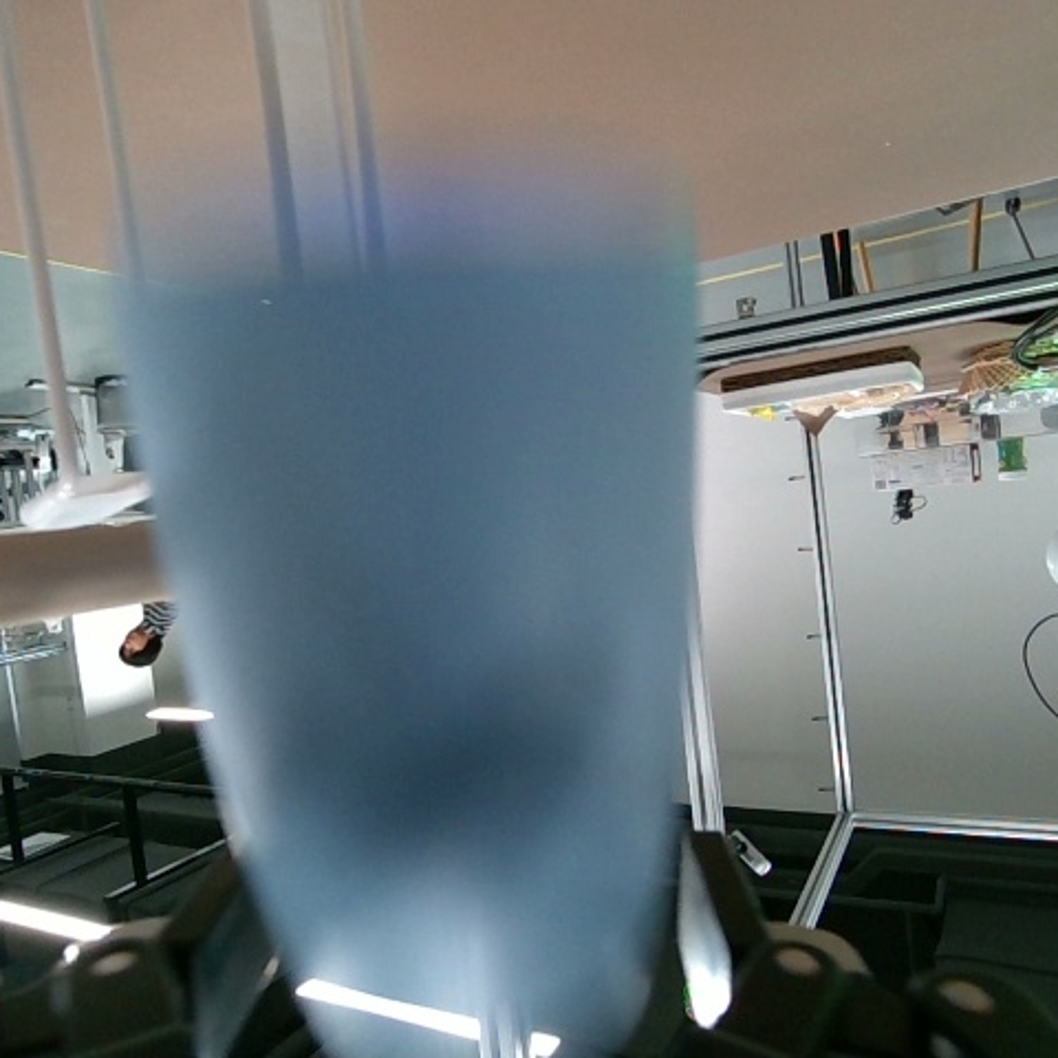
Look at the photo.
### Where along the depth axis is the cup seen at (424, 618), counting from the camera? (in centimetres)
Approx. 10.7 centimetres

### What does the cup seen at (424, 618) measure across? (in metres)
Approx. 0.069 metres

